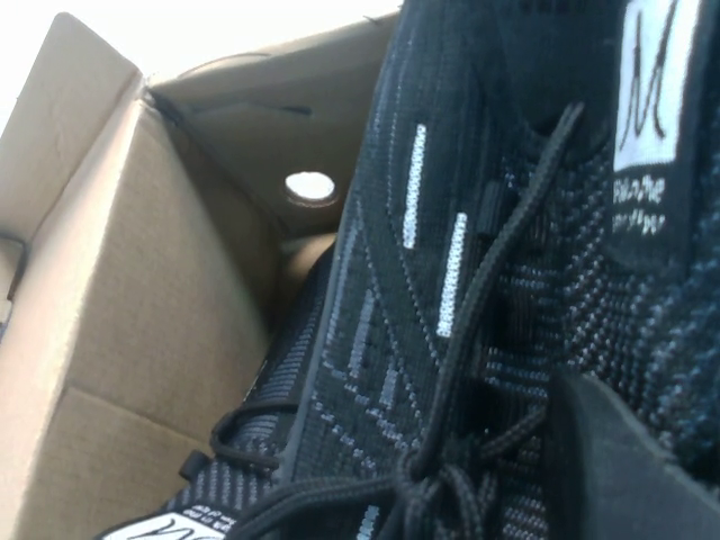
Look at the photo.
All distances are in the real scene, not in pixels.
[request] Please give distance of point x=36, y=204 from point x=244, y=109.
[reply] 16.1 cm
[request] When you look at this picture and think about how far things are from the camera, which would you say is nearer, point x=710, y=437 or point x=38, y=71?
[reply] point x=710, y=437
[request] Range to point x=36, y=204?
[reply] 37.4 cm
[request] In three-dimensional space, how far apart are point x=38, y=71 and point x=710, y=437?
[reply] 29.5 cm
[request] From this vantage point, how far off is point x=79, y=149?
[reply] 32.9 cm
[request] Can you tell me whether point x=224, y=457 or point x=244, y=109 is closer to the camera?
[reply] point x=224, y=457
